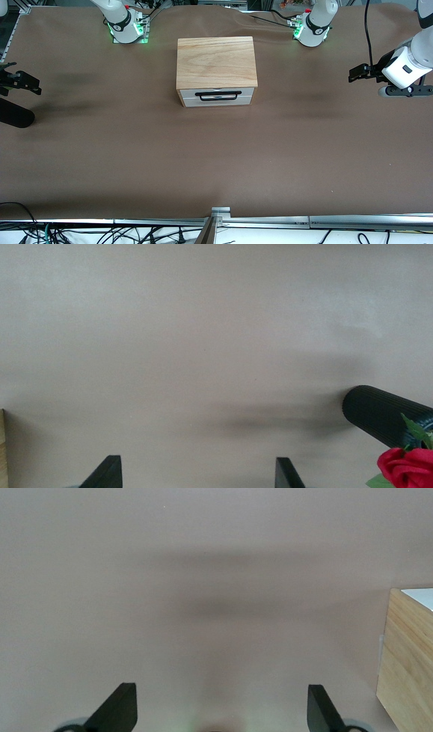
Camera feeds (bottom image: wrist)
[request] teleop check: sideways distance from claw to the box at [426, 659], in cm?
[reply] 30.5 to the right
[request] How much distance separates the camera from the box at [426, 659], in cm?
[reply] 45.9
